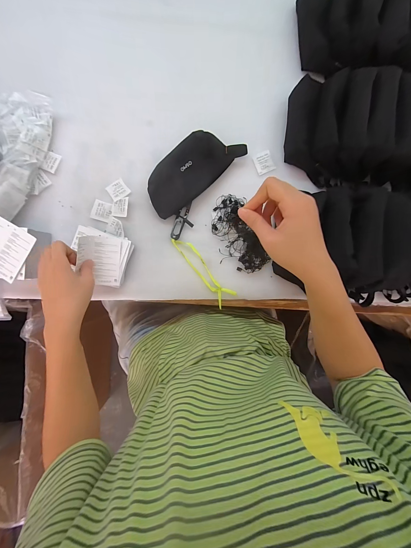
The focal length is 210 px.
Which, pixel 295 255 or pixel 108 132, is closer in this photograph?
pixel 295 255

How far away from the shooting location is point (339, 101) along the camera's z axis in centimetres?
39.4

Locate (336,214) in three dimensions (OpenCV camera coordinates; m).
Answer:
(0.241, -0.109, 0.388)

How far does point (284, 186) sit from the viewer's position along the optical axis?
23.0 cm

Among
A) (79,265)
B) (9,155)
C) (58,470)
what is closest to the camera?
(58,470)

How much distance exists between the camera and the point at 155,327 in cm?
49.3

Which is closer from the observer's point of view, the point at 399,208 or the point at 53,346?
the point at 53,346

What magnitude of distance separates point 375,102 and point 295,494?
1.908ft

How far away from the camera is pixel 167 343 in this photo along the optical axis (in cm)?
41.9

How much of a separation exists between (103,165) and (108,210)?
9.4 centimetres

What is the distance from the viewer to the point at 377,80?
1.261ft

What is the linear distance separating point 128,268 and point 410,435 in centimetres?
45.5

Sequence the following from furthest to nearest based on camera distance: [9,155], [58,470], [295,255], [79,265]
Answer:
[9,155], [79,265], [58,470], [295,255]

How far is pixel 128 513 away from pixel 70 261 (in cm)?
30.8

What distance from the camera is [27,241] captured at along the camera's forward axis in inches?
14.22

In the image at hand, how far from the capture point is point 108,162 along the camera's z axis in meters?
0.437

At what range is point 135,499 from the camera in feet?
0.610

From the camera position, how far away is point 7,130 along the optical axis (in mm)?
399

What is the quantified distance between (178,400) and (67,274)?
0.770 feet

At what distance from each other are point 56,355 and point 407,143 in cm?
67.3

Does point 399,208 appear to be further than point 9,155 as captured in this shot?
No

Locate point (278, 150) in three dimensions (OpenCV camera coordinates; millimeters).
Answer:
(153, -260, 446)

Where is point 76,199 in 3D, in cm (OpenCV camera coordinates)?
(-26.6, -15.3, 43.5)
